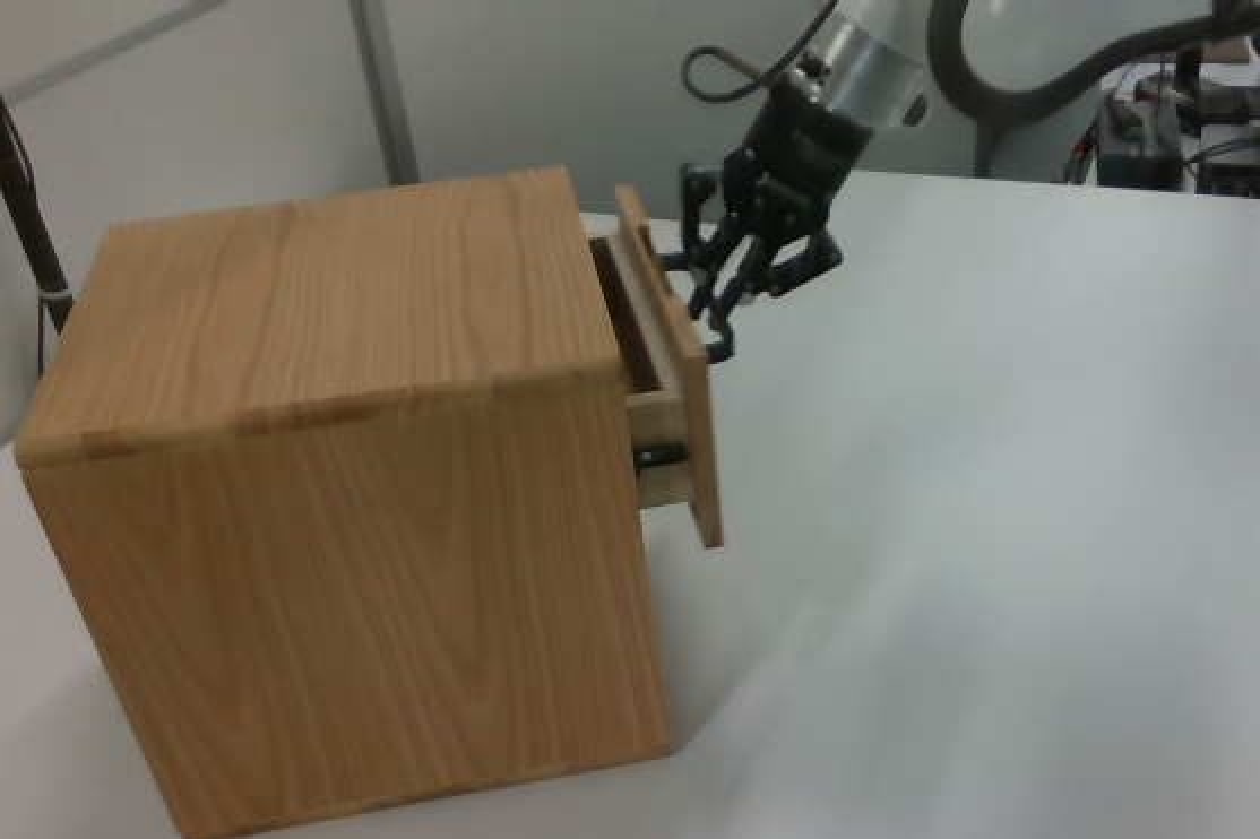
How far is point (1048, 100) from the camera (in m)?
0.78
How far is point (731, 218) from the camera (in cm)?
95.7
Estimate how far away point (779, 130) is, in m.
0.91
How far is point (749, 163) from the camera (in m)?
0.94
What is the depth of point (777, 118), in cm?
91.2
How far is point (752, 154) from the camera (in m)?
0.94
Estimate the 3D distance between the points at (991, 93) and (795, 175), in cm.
17.1
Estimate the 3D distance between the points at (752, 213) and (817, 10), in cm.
13.8
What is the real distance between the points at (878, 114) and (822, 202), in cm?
8.1
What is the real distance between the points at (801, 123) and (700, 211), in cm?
9.4
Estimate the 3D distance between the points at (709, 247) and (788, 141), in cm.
10.1
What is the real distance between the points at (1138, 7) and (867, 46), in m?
0.18
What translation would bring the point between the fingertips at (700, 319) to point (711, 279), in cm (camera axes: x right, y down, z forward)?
0.9, -2.4, -2.9
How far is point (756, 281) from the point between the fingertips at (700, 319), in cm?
5.3
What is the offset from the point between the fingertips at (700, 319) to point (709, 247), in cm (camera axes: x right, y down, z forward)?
0.7, -4.6, -3.4
